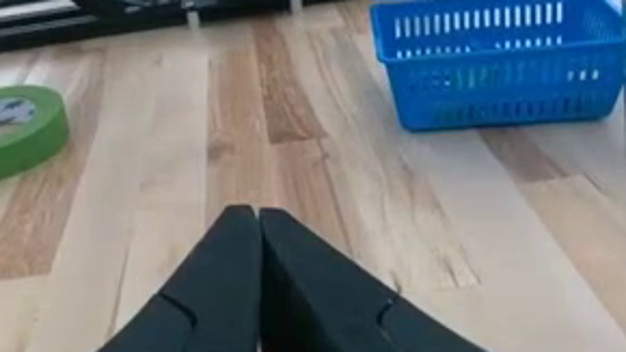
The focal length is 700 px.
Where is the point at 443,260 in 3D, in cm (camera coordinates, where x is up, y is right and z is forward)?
(-4.0, 6.2, 36.4)

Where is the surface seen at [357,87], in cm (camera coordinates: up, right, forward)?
(6.9, 3.2, 54.7)

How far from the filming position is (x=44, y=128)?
19.21 inches

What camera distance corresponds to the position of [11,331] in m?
0.338

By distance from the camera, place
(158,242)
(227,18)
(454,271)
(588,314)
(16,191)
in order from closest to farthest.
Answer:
(588,314), (454,271), (158,242), (16,191), (227,18)

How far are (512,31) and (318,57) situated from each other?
0.157m

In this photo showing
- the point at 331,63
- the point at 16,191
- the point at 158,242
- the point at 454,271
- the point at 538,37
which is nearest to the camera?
the point at 454,271

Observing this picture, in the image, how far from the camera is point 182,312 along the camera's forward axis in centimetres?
7.0

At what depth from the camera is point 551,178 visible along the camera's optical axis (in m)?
0.419

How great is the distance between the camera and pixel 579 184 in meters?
0.410

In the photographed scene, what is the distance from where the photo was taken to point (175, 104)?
552mm

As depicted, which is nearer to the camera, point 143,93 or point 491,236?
point 491,236

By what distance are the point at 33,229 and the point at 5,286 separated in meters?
0.054

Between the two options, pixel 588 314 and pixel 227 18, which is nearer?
pixel 588 314

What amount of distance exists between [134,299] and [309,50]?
334mm

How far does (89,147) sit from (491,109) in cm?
27.9

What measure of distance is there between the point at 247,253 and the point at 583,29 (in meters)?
0.489

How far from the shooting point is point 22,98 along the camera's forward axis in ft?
1.763

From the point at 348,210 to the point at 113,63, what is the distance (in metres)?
0.345

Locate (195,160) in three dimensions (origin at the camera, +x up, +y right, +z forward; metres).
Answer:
(0.010, -0.081, 0.473)

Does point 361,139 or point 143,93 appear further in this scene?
point 143,93

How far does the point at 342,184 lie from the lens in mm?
430

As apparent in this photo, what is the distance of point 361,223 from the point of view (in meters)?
0.394
